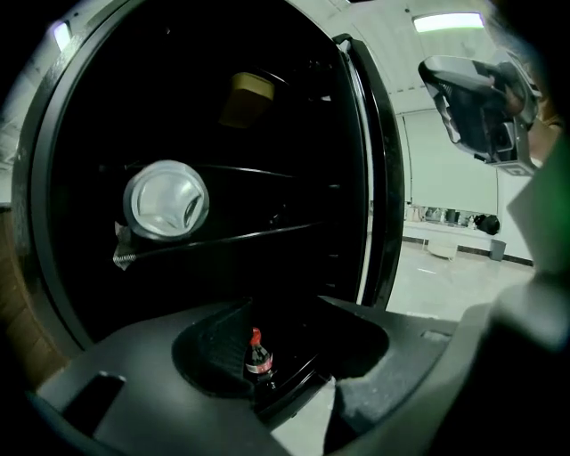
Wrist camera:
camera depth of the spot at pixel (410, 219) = 2.129 metres
